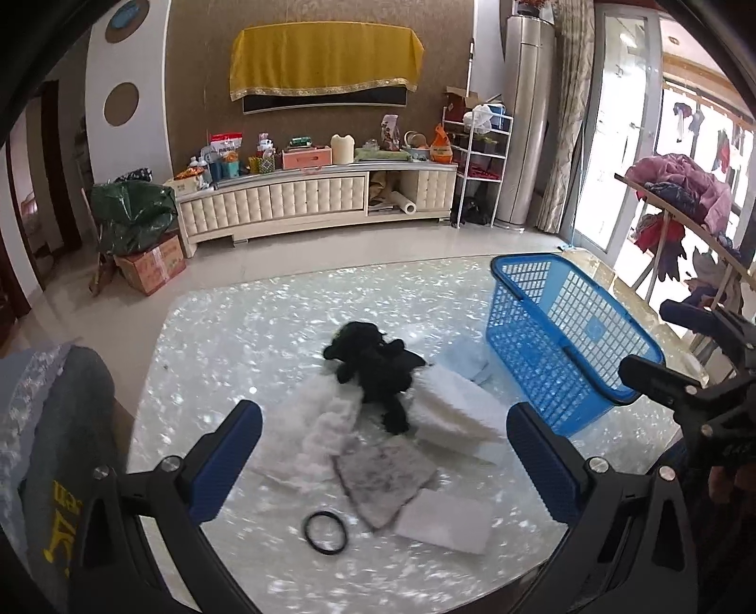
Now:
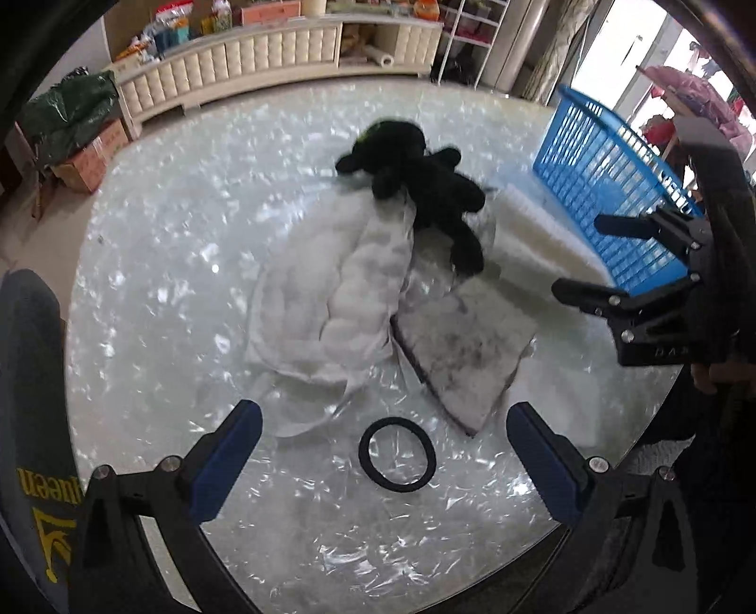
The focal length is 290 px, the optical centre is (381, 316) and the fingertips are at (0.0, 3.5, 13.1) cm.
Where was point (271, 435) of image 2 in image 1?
[255, 508]
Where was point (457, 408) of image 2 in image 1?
[366, 514]
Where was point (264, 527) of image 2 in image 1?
[240, 557]
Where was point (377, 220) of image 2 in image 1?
[336, 397]
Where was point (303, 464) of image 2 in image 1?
[269, 527]
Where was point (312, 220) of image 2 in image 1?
[298, 394]
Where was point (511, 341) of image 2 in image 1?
[416, 478]
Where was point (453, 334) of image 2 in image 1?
[372, 471]
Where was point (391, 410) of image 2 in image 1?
[328, 507]
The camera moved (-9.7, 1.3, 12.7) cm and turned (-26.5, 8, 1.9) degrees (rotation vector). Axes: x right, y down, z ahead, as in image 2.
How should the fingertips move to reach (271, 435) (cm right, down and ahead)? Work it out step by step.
Match in image 1: (255, 508)
Lens distortion: too large to triangulate
Estimated depth ≈ 15.7 cm
Right of the camera ≈ -6.7 cm
Down from the camera ≈ 7.3 cm
Offset = (right, down, depth) - fingertips = (-6.7, 7.3, 15.7) - (0.0, 3.5, 13.1) = (-6.7, 3.8, 2.6) cm
If I closed now, would that point be between the fingertips? no
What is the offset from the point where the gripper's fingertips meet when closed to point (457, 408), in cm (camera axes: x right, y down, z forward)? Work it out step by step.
Match in image 1: (366, 514)
Lens distortion: large, but it has little effect on this depth
Corrected for the turn = (366, 514) rotated by (26.5, -8, -1.9) degrees = (334, 358)
Shift in x = 334 - 457 = -123 px
Pixels from centre = 334 - 381 = -47 px
Depth = (focal length × move right - pixels from centre × move ahead) / shift = (290 × (-9.7) - (-47) × 12.7) / (-123) = (-2813 - (-596.9)) / (-123) = -2216.1 / (-123) = 18.0 cm
Right of the camera ≈ 5.0 cm
Down from the camera ≈ 6.1 cm
Offset = (right, down, depth) - fingertips = (5.0, 6.1, 18.0) - (0.0, 3.5, 13.1) = (5.0, 2.6, 4.9) cm
If I closed now, would that point be between the fingertips? no
